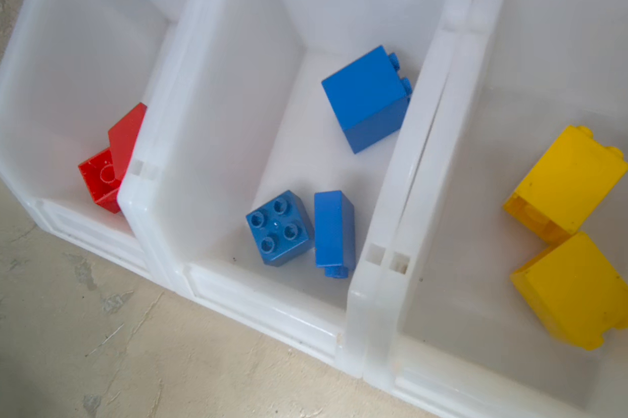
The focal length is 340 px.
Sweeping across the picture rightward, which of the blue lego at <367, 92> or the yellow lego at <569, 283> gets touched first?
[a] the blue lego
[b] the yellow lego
a
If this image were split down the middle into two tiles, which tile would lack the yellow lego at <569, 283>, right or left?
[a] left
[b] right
a
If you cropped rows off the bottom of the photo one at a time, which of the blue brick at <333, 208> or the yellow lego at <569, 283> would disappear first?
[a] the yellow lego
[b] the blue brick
a
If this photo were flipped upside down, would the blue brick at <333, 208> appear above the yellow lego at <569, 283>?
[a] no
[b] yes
a
